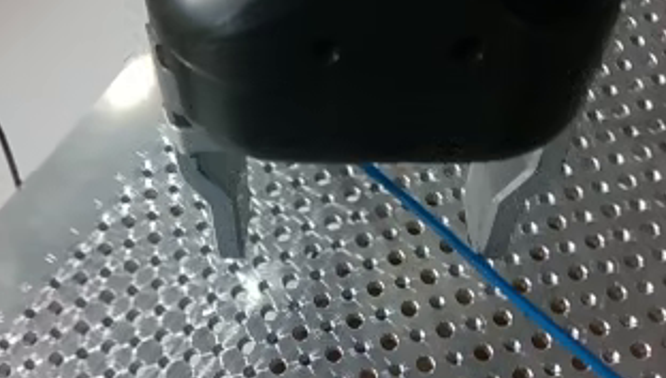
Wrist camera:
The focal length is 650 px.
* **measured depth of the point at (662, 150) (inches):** 14.1
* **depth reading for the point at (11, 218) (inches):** 14.7
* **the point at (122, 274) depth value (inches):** 13.8
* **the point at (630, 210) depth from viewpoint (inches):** 13.5
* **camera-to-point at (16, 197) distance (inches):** 15.0
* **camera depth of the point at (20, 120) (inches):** 48.9
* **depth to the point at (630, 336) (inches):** 12.3
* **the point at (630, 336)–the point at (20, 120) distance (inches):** 47.6
